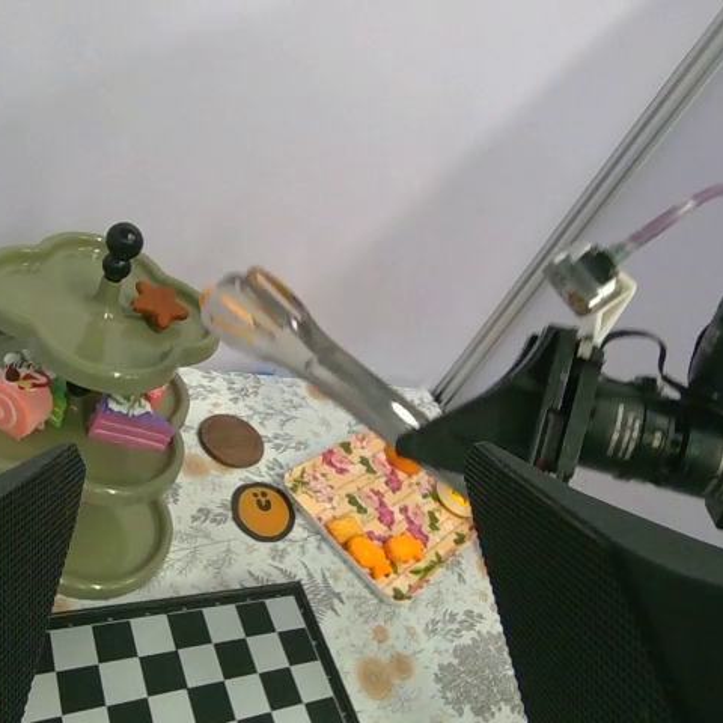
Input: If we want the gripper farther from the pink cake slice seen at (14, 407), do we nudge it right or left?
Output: Right.
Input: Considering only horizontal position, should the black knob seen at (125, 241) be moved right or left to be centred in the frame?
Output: Right.
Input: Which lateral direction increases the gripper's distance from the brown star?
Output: Right.
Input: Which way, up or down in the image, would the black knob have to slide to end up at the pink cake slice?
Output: Down.
